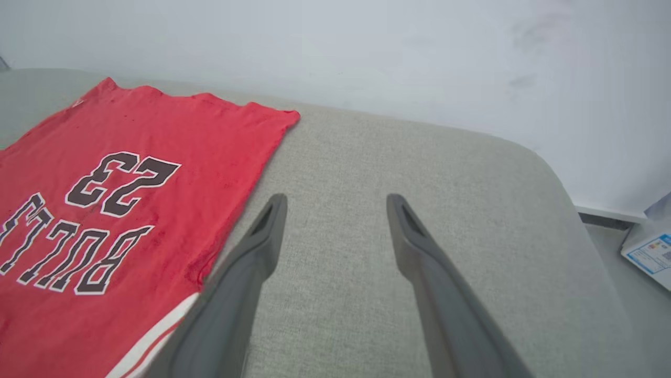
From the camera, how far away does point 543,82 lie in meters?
0.493

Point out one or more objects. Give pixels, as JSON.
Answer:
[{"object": "carton", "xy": [650, 247]}]

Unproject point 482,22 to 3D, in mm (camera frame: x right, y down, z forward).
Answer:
(267, -290, 449)

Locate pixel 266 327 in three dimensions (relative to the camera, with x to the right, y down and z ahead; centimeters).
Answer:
(-5.2, 10.9, 19.5)

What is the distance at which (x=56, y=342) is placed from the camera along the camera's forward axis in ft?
0.588

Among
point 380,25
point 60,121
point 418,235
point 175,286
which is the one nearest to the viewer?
point 418,235

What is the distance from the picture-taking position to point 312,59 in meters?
0.558

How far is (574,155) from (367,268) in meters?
0.660

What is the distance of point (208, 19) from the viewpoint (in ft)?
1.776

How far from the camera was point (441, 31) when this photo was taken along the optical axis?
47.3cm

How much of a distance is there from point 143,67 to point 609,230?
1374 millimetres

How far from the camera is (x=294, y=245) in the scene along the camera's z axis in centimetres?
23.9

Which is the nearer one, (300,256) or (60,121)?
(300,256)

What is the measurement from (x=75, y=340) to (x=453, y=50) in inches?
25.49

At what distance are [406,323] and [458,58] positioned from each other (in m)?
0.500

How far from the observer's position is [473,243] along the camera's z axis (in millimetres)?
258

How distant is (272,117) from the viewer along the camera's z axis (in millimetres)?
378

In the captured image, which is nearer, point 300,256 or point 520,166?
point 300,256
